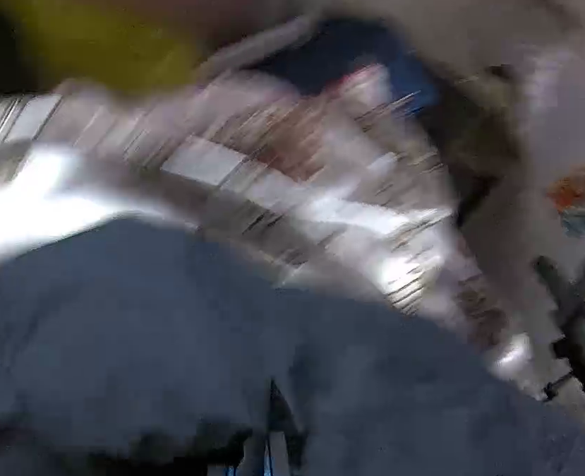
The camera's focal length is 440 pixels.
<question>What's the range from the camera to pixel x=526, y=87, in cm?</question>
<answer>157 cm.</answer>
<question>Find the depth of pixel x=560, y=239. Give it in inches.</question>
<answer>62 in.</answer>
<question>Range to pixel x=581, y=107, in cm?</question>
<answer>146 cm.</answer>
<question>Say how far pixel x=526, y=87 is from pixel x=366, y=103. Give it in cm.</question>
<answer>141 cm.</answer>
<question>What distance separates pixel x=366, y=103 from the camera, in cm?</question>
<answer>58 cm.</answer>
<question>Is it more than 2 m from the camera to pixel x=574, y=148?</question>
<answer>No.</answer>
